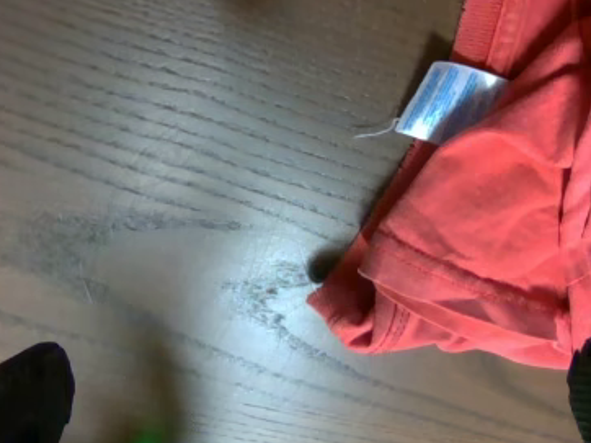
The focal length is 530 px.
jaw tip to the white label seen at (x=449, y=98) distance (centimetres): 13.2
